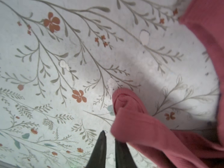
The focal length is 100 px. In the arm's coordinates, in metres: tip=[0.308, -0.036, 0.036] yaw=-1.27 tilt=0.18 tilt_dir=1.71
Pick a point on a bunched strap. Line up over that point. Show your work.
Bunched strap: at (126, 102)
Spot straight below the gripper: (116, 115)
Offset right in the image: about 0.011 m
Offset up in the image: about 0.022 m
Image right, in the arm's axes = (cos(yaw), sin(yaw)) = (cos(-1.27), sin(-1.27)) = (0.296, -0.955)
Image up, in the arm's axes = (-sin(yaw), cos(yaw)) = (0.955, 0.296)
Move = offset right * image right + offset up * image up = 0.011 * (0.296, -0.955) + 0.022 * (0.955, 0.296) = (0.024, -0.004) m
Target = tip + move = (0.308, -0.036) + (0.024, -0.004) = (0.332, -0.040) m
Distance to move = sqrt(0.024^2 + (-0.004)^2) = 0.024 m
Lined up before the move (within 0.02 m)? 0.024 >= 0.02, so no
